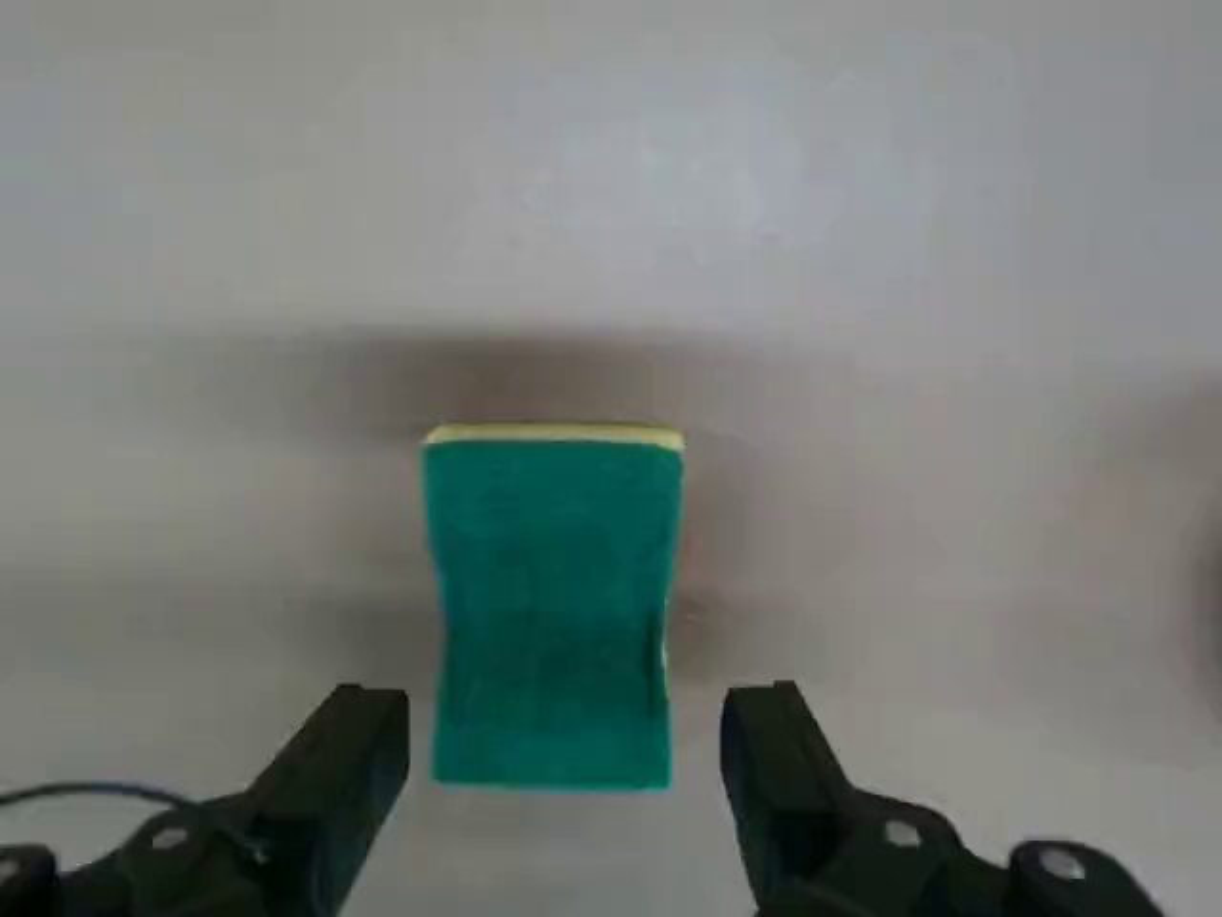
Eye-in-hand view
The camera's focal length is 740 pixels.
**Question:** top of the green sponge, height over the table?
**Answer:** 3.2 cm.

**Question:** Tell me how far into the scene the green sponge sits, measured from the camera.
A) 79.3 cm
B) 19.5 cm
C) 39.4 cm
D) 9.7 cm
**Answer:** B

